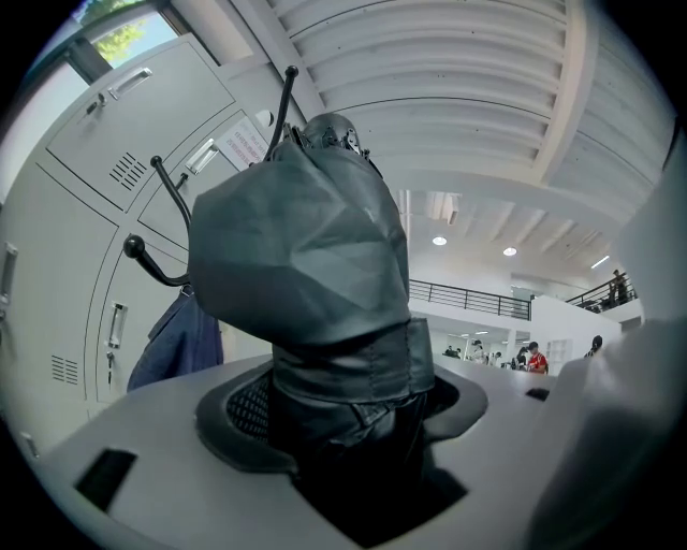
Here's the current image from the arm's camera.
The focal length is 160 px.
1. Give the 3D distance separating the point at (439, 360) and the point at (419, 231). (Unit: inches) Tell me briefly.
Around 229.4 inches, point to point.
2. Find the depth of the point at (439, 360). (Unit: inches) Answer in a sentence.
It's 3.2 inches away.
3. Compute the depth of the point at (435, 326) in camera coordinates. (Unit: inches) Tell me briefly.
Estimated at 249.2 inches.
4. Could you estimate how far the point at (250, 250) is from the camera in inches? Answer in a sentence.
That's 2.4 inches.
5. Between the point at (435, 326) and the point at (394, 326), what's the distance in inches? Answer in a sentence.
They're about 305.1 inches apart.
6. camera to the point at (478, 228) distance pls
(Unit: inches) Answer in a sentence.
I'd estimate 159.7 inches.
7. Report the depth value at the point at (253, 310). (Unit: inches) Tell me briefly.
Around 2.5 inches.
